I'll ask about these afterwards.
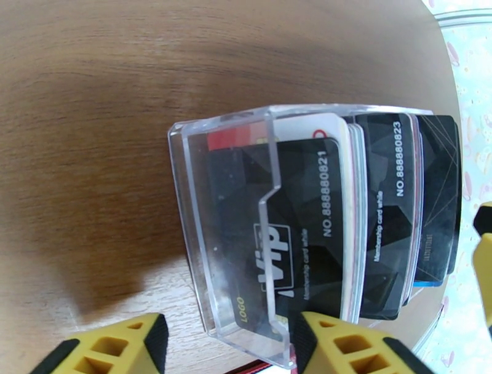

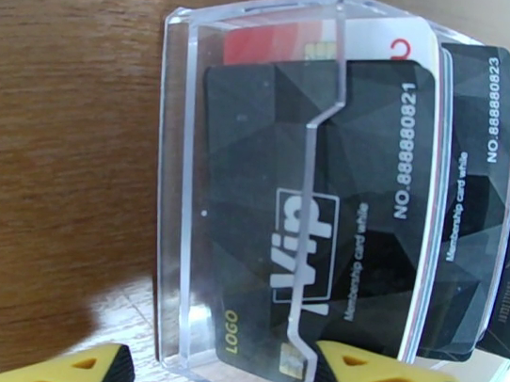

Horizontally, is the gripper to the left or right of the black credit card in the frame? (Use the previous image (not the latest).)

left

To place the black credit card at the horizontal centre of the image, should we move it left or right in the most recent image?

left

